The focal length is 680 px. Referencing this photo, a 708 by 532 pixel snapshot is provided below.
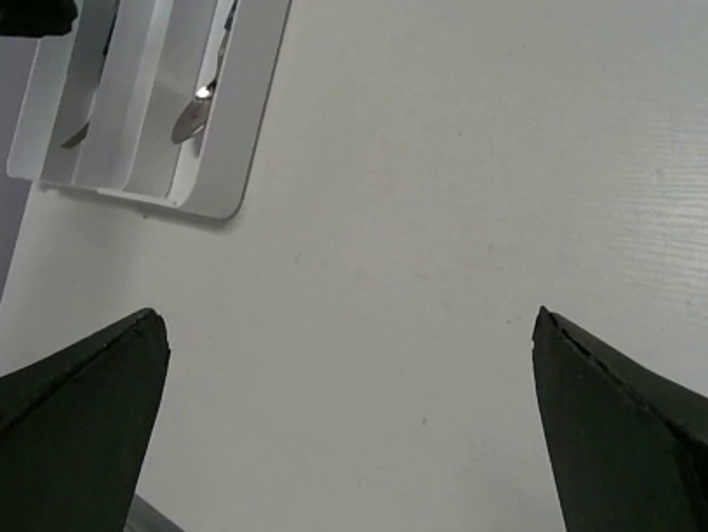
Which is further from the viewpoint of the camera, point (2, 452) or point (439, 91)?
point (439, 91)

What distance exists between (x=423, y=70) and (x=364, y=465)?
23.3 centimetres

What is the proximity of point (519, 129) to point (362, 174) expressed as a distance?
0.109 metres

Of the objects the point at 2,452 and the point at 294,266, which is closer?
the point at 2,452

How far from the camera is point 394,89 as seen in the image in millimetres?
419

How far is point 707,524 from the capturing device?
0.071 m

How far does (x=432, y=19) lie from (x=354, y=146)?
91 millimetres

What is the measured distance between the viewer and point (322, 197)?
446mm

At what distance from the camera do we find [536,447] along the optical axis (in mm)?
320

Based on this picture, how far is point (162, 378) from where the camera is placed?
149mm

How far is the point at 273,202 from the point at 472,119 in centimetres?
16.2

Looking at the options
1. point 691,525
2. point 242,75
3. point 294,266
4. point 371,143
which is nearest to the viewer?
point 691,525

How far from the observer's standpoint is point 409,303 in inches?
15.12

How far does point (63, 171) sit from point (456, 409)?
19.84 inches

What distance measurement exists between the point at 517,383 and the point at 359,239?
137 mm

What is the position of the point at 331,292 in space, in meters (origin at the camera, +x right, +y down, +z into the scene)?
(-0.014, 0.017, 0.426)

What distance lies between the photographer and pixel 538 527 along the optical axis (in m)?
0.312

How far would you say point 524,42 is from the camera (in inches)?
14.22

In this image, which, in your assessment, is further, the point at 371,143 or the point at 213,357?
the point at 213,357

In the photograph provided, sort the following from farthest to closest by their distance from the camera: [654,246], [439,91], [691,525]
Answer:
[439,91] > [654,246] > [691,525]

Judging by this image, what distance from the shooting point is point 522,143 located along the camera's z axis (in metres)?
0.352

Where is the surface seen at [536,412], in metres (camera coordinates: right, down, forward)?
(0.087, 0.070, 0.323)

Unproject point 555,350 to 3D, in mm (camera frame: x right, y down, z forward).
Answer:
(39, 16, 130)
